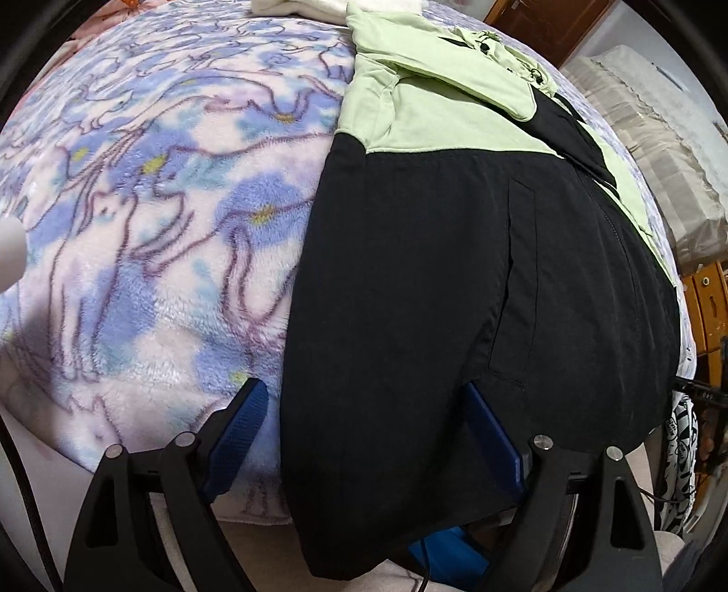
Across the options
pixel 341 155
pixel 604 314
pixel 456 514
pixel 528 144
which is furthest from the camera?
pixel 528 144

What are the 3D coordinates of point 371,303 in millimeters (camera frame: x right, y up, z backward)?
(4, 2, -113)

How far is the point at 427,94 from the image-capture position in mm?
173

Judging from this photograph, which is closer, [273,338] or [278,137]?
[273,338]

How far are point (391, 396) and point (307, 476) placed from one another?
0.045 m

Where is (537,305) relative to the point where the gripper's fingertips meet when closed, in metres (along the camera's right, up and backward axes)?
(0.098, 0.037, -0.005)

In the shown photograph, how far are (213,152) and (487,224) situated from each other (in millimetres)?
153

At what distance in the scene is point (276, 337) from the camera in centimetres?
10.4

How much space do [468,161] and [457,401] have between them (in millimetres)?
145

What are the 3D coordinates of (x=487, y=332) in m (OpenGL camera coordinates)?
(0.058, -0.011, -0.123)

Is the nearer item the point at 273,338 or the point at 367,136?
the point at 273,338

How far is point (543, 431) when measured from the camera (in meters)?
0.121

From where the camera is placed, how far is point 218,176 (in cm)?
11.4

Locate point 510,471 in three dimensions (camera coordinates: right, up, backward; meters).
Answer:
(0.042, -0.046, -0.062)

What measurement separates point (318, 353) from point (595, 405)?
0.606 feet

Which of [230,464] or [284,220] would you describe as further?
[284,220]

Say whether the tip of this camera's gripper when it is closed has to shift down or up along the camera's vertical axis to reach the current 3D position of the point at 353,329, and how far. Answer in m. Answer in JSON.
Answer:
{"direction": "up", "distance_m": 0.027}

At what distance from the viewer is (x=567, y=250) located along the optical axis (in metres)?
0.157

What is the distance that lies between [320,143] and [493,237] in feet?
0.358

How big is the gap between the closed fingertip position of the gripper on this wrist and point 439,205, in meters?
0.097

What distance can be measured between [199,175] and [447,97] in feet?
0.668

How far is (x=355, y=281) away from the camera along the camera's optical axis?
113 millimetres

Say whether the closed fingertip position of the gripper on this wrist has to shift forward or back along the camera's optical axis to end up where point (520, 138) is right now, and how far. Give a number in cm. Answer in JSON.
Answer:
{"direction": "forward", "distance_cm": 6.6}

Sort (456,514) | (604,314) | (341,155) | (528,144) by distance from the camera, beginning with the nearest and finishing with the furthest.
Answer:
(456,514)
(341,155)
(604,314)
(528,144)

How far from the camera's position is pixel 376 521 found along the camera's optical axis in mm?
91

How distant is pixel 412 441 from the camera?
0.102 metres

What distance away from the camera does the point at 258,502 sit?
0.086 meters
